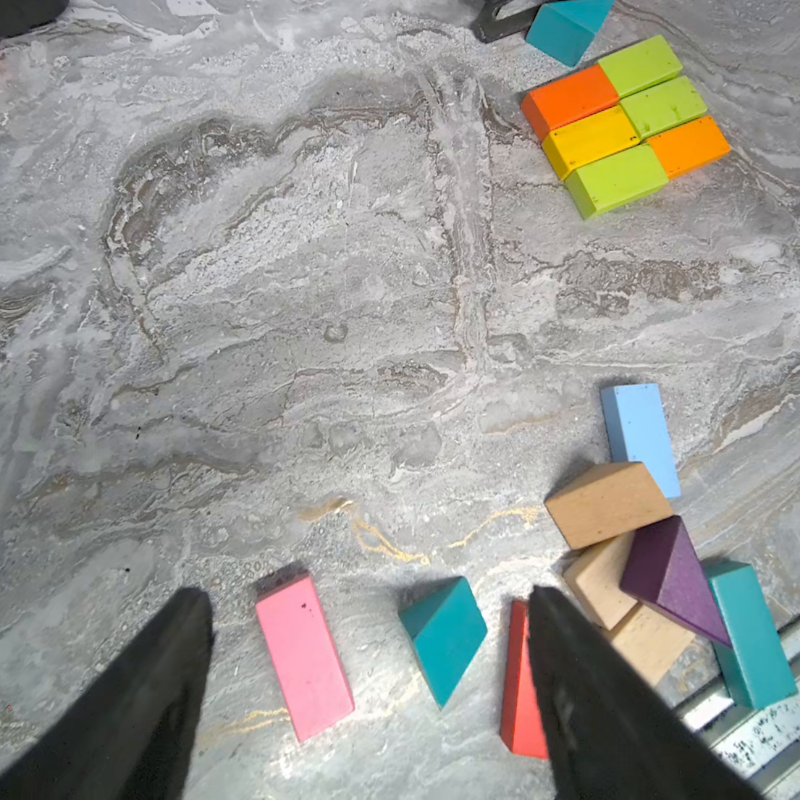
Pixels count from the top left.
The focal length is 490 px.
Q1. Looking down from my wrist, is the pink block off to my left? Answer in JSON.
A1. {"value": true}

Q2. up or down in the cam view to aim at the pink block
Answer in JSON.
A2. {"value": "down"}

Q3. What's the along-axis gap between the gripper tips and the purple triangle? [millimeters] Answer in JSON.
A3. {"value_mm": 96}

